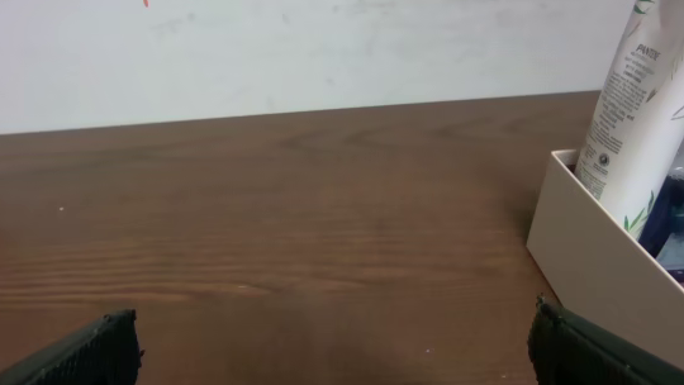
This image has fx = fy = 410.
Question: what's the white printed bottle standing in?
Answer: box

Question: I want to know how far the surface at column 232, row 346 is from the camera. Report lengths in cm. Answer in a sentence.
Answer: Seen from the camera, the surface at column 232, row 346 lies at a depth of 28.1 cm.

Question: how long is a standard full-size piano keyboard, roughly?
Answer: about 1.2 m

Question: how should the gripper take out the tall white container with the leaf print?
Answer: grip its sides, lift straight up

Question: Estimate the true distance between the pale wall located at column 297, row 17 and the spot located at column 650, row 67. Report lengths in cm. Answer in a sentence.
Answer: The actual distance between the pale wall located at column 297, row 17 and the spot located at column 650, row 67 is close to 41.2 cm.

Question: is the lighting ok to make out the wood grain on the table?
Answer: Yes, the light is even enough to see the grain.

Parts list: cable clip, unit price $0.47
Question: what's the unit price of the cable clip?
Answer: $0.47

